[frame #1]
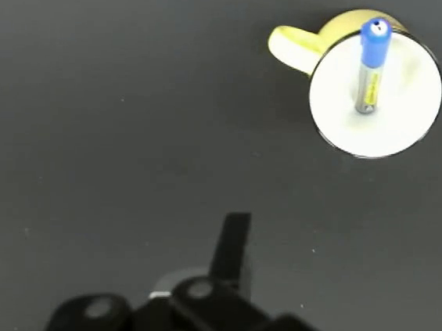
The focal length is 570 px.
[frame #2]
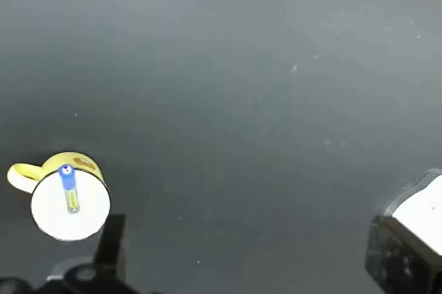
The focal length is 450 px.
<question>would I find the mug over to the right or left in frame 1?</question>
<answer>right</answer>
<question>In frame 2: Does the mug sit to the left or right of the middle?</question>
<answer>left</answer>
